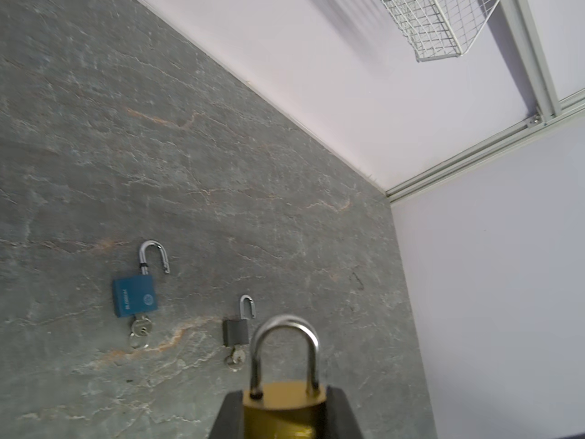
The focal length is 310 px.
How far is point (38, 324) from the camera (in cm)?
25.1
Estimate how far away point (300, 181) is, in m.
0.595
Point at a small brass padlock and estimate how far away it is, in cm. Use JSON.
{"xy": [283, 408], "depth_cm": 8.2}
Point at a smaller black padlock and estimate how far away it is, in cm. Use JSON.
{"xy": [237, 336], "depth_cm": 36.8}
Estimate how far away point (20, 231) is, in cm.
26.4
